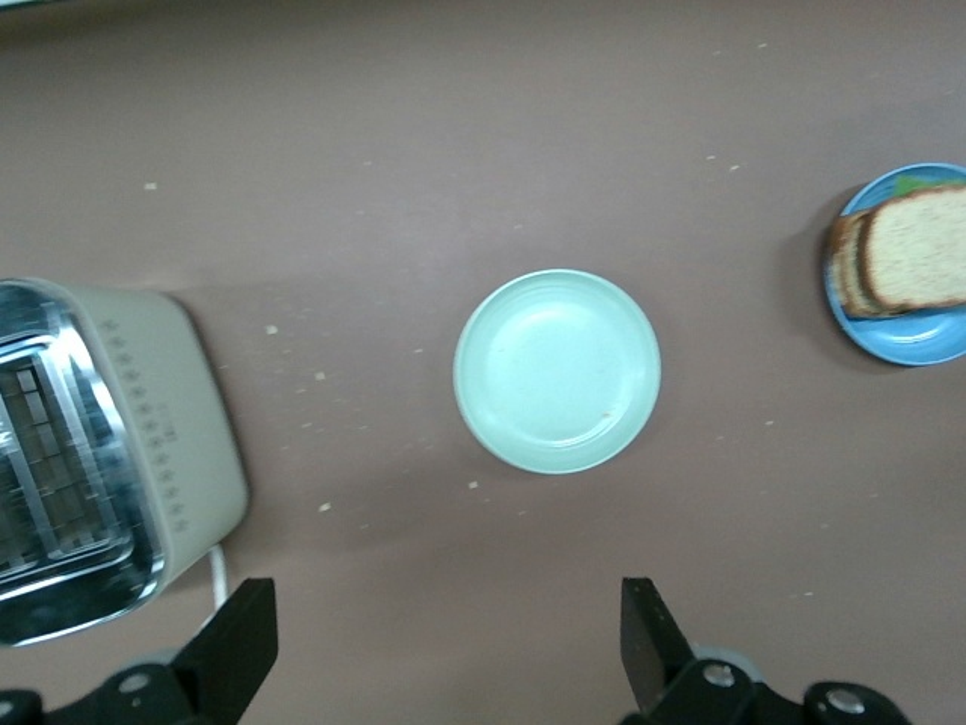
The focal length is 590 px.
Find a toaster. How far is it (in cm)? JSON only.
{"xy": [123, 479], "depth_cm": 40.1}
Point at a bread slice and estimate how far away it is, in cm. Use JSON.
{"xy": [910, 260], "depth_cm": 55.0}
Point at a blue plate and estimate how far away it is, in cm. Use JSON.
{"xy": [559, 358], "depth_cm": 58.1}
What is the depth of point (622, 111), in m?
0.57
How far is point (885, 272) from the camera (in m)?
0.55
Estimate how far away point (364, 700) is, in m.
0.61
